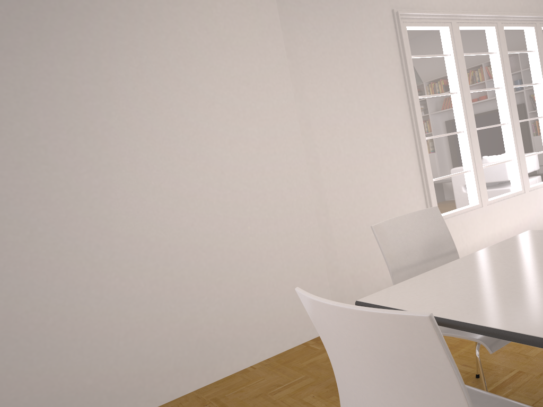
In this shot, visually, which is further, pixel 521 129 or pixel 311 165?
pixel 521 129

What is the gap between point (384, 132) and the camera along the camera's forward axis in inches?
166

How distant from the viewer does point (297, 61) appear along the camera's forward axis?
12.3 ft

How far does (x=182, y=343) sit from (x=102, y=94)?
1.59m

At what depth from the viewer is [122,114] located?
111 inches

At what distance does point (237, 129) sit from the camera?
323 centimetres

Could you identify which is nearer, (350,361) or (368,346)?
(368,346)

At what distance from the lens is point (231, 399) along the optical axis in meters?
2.74

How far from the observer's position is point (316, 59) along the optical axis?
385cm

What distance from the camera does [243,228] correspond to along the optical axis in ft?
10.5

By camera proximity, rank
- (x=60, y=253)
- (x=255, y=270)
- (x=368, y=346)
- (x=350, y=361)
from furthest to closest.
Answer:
1. (x=255, y=270)
2. (x=60, y=253)
3. (x=350, y=361)
4. (x=368, y=346)

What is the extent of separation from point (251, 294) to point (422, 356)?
7.50 feet

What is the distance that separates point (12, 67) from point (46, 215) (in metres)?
0.82

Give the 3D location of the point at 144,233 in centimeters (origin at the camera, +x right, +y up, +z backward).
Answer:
(-77, -24, -285)

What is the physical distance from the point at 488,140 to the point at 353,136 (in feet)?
6.41

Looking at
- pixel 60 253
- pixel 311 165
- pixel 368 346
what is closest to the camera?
pixel 368 346

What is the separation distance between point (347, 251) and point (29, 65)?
2.64 metres

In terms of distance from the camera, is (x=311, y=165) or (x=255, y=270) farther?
(x=311, y=165)

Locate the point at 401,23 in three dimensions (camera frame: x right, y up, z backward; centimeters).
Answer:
(120, 157, -435)

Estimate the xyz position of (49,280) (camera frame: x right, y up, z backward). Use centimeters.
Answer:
(-121, -47, -256)

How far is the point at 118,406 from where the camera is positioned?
271 centimetres

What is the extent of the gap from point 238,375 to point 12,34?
2.42 metres

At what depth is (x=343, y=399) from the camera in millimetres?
1366
